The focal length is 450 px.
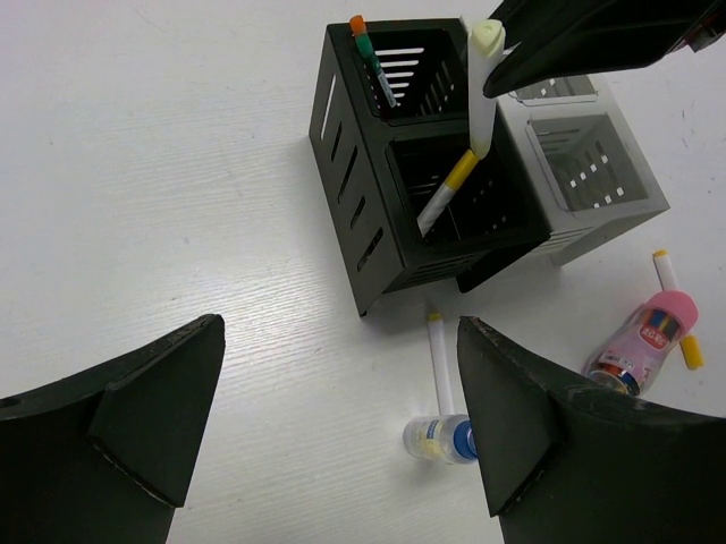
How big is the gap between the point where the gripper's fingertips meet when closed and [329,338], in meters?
0.227

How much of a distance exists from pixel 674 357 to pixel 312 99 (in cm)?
44.3

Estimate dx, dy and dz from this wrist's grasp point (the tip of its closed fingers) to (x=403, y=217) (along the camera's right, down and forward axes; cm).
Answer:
(3.6, -5.3, 12.7)

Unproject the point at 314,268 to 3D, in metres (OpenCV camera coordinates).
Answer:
(-0.035, -0.007, 0.391)

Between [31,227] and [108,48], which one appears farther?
[108,48]

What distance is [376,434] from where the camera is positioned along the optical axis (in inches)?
14.02

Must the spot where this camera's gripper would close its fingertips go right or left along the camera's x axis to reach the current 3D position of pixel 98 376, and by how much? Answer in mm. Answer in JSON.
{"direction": "left", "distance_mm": 48}

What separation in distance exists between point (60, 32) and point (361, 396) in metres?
0.435

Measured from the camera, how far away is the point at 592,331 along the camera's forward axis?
0.427m

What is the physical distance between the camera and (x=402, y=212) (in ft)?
0.908

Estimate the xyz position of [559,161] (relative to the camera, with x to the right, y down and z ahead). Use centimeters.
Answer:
(18.2, -10.2, 39.2)

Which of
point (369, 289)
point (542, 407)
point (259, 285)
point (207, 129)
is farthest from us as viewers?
point (207, 129)

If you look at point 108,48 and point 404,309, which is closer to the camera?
point 404,309

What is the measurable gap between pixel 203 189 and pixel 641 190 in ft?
1.158

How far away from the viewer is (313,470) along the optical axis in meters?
0.339

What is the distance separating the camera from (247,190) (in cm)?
40.1

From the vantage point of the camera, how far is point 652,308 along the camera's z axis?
415 mm

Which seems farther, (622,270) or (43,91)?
(622,270)

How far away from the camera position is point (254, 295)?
37.2cm

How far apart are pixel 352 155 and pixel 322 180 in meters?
0.100

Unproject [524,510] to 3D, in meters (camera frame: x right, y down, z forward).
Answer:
(0.034, 0.047, 0.089)

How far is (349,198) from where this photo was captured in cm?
34.4

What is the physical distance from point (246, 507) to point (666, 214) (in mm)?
520

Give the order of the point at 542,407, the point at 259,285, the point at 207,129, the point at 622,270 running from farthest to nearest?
1. the point at 622,270
2. the point at 207,129
3. the point at 259,285
4. the point at 542,407

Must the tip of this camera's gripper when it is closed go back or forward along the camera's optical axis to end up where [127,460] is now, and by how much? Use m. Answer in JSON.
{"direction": "back", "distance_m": 0.061}

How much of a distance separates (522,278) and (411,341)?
13.3cm

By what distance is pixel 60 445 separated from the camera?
2.70 inches
